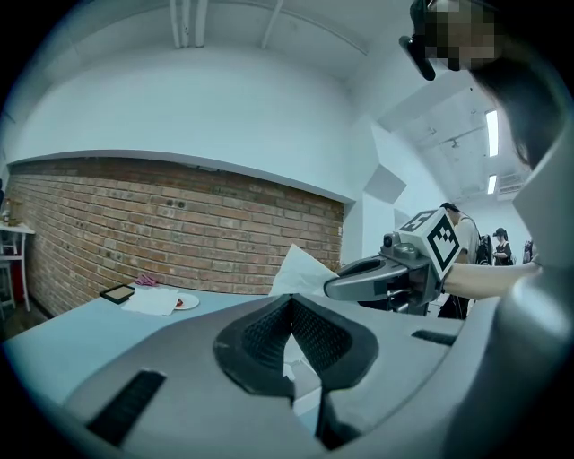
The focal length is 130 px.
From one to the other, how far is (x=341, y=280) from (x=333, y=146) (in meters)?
1.024

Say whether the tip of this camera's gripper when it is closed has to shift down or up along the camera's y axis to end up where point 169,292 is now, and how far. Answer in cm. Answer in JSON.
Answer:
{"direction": "down", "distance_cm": 23.7}

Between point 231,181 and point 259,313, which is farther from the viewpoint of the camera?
point 231,181

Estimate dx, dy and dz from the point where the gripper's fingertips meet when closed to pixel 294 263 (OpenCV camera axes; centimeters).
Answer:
(-0.1, -1.4, 4.2)

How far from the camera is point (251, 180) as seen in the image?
0.784m

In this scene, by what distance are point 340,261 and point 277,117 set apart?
1.095 meters

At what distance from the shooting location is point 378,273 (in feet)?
0.463

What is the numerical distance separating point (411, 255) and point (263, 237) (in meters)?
0.713

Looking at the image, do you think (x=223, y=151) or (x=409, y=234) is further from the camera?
(x=223, y=151)

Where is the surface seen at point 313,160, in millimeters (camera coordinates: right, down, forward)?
(160, -437, 800)

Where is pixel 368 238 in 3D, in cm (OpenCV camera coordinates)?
(53.2, 6.9, 82.6)

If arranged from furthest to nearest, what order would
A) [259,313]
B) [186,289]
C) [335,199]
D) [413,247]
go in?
[335,199]
[186,289]
[413,247]
[259,313]

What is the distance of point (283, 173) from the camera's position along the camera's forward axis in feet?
2.342

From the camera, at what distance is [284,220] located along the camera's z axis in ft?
2.746

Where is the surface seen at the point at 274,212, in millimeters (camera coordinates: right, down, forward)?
(-82, -96, 819)

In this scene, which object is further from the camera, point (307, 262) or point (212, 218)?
point (212, 218)

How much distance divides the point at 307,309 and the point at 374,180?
3.313 ft

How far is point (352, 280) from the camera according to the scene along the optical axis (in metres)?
0.150

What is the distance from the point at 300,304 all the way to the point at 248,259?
692 millimetres

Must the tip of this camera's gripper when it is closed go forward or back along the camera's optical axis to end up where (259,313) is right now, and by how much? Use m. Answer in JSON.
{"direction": "back", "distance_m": 0.035}

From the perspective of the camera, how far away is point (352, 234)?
0.904m

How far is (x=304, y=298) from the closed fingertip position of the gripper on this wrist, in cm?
1.2

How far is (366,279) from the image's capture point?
0.461ft

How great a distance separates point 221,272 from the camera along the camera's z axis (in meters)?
0.674

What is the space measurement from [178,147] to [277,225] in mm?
706

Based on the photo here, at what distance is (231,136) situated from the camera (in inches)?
24.65

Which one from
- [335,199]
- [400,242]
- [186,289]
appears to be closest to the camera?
[400,242]
